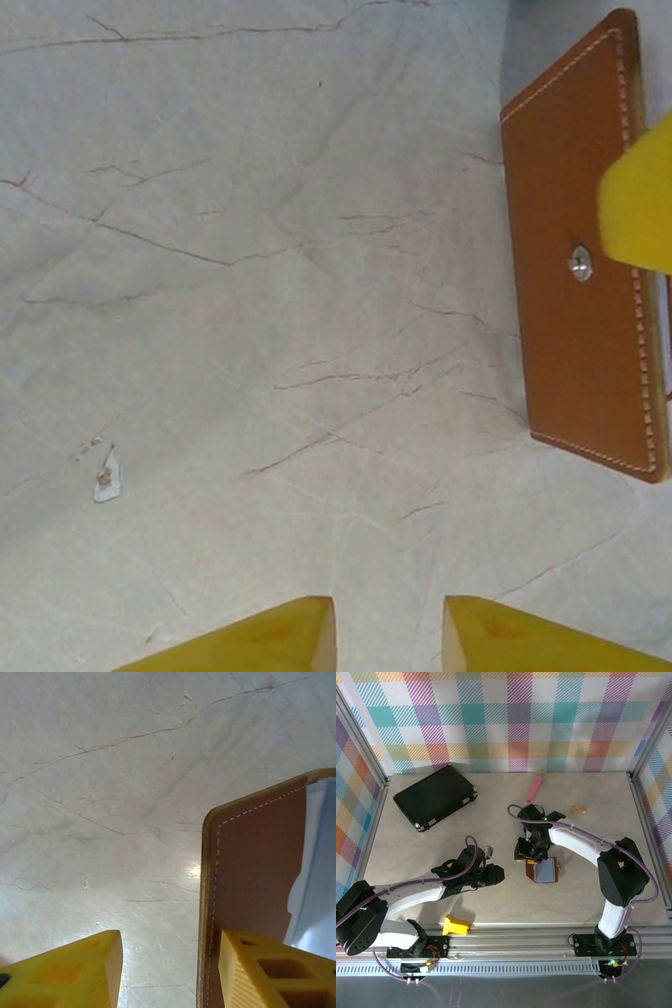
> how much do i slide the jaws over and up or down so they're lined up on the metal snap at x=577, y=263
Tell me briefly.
53 mm right and 23 mm up.
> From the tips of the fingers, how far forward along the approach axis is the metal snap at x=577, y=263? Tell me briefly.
About 107 mm along the axis.
